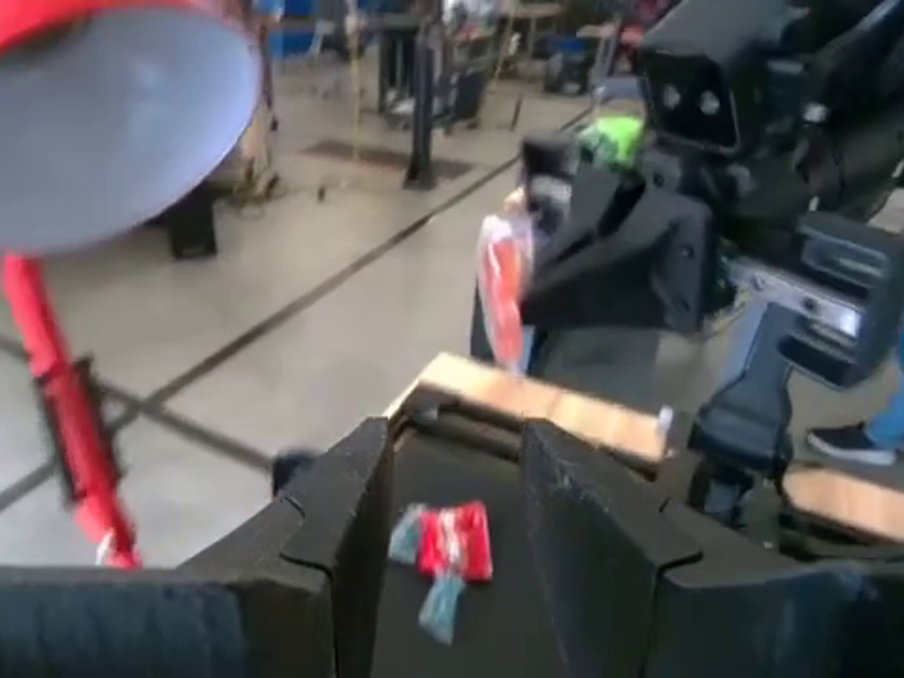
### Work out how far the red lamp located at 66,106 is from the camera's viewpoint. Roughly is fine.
Close to 20 centimeters.

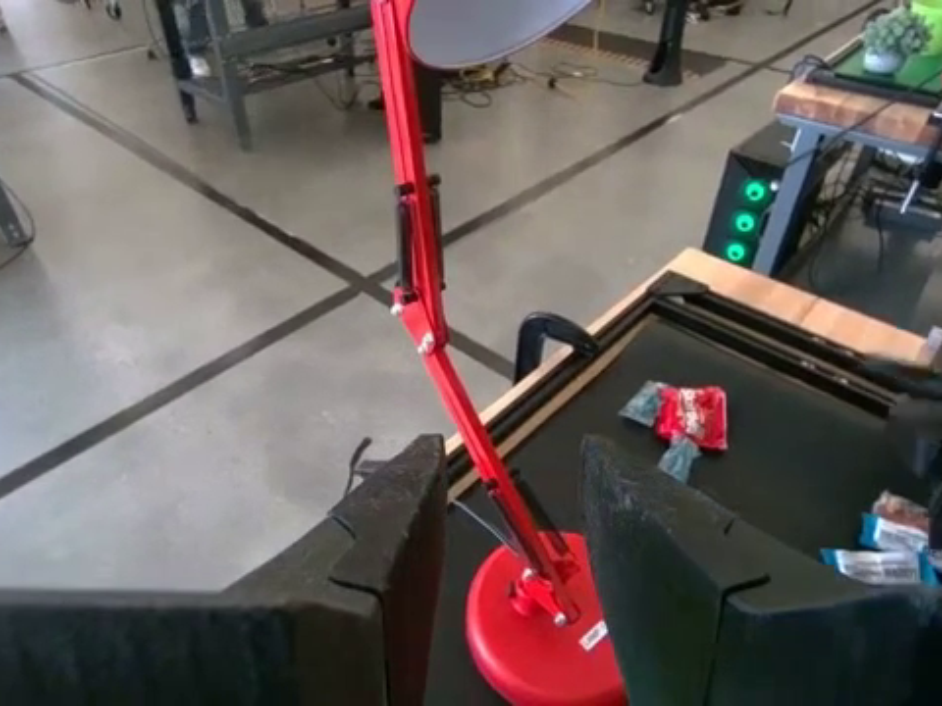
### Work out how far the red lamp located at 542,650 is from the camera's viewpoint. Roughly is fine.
Close to 47 centimeters.

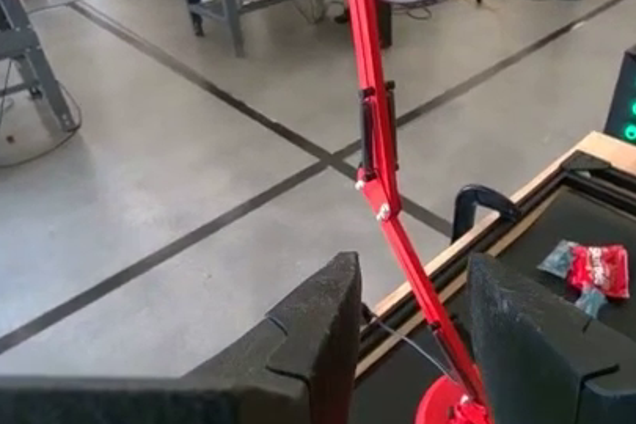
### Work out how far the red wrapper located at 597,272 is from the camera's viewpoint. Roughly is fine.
Close to 65 centimeters.

